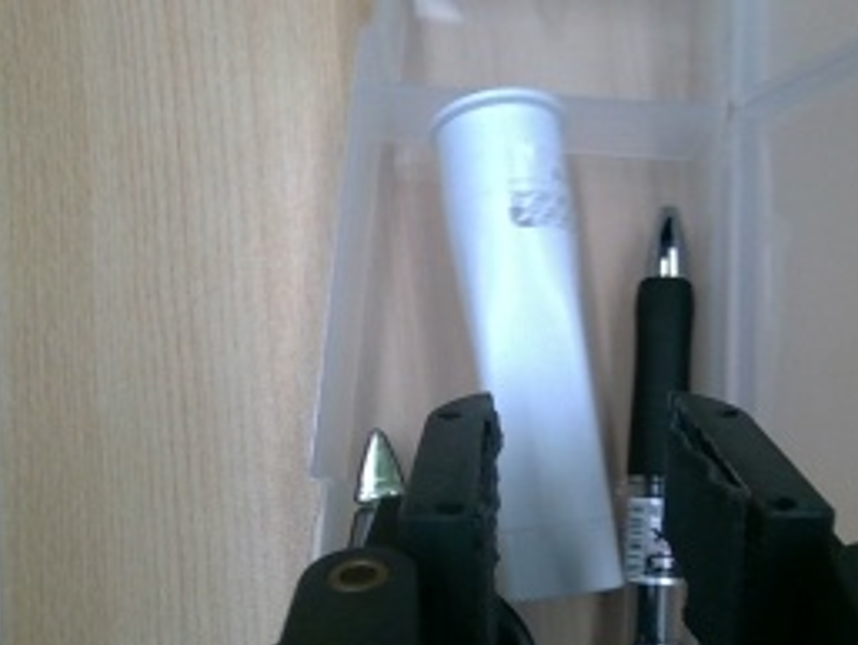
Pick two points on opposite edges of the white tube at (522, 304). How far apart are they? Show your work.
Actual size ≈ 9.2 cm
Opposite edges: (492, 92), (563, 592)
Size in the image = √((563 - 492)² + (592 - 92)²) = 505 px
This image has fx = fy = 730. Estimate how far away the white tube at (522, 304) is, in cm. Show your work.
Depth = focal length · actual size / size in the image = 730 · 9.2 / 505 = 13.3 cm
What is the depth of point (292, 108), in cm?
15.4
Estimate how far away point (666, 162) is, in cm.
15.3
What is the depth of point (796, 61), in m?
0.156
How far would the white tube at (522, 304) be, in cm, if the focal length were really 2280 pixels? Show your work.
Depth = focal length · actual size / size in the image = 2280 · 9.2 / 505 = 41.5 cm
